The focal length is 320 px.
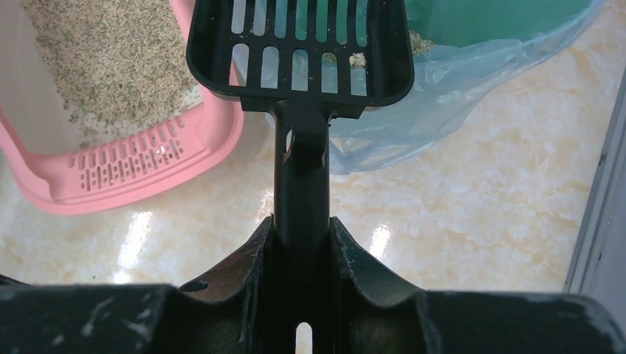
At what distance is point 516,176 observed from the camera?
42.6cm

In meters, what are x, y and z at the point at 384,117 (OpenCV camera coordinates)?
(0.049, -0.042, 0.219)

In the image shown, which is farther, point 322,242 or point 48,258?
point 48,258

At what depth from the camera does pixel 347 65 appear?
0.16 metres

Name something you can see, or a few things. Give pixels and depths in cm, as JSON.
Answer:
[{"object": "black scoop", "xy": [299, 103], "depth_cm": 13.4}]

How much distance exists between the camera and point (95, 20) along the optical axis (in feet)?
1.48

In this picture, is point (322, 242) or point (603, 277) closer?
point (322, 242)

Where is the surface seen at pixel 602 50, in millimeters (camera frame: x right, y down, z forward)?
(400, -178, 436)

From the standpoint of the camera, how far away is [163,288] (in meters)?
0.04

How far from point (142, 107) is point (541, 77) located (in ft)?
1.82

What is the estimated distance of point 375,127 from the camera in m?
0.23

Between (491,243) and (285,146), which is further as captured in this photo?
(491,243)

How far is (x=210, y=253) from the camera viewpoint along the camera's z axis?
431mm

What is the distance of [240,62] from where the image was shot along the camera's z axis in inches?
6.45

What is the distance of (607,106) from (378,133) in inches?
16.02

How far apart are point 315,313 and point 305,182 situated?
1.89 inches

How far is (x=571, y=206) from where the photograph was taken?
42.1 cm
